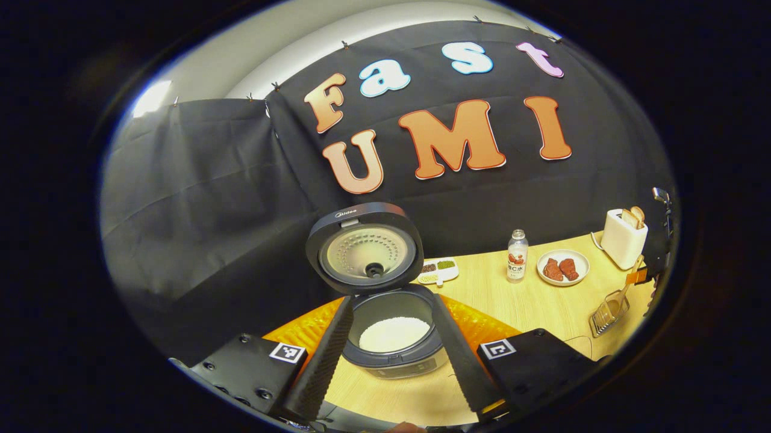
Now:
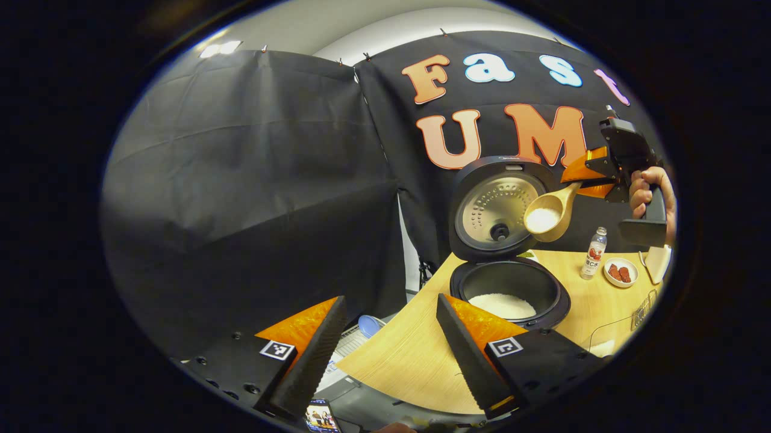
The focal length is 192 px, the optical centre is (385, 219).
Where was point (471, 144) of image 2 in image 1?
[372, 165]
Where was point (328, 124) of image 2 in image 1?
[239, 174]
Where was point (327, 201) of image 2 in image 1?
[252, 248]
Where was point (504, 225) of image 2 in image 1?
[376, 264]
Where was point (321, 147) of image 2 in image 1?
[236, 200]
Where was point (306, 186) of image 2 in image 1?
[231, 240]
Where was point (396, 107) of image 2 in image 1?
[305, 137]
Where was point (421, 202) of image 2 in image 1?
hidden
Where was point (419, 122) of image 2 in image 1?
[324, 152]
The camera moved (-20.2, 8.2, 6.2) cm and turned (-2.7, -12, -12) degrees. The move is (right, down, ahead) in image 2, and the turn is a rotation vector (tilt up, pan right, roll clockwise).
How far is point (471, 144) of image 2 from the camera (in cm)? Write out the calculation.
Same point in image 1: (372, 165)
Lens distortion: too large to triangulate
Depth by eye ~ 72.1 cm
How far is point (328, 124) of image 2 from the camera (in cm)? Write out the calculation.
Same point in image 1: (239, 174)
Lens distortion: too large to triangulate
Depth by eye ~ 71.8 cm
